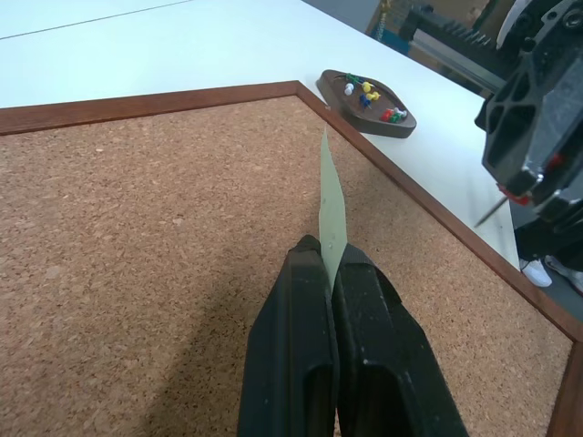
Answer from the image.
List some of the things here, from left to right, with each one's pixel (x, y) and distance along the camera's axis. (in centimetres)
1. cork board: [139, 258], 14.8 cm
2. dark brown tray: [331, 84], 34.7 cm

